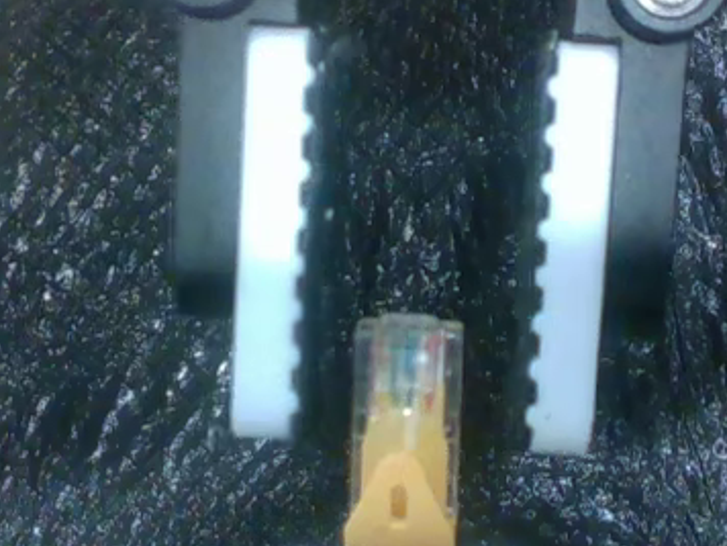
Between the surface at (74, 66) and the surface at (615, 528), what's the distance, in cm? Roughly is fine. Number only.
24

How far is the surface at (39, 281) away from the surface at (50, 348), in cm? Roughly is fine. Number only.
2

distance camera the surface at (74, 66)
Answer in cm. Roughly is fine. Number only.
44

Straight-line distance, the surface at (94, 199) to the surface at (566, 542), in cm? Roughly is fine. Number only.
19

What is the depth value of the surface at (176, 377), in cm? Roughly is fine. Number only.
41

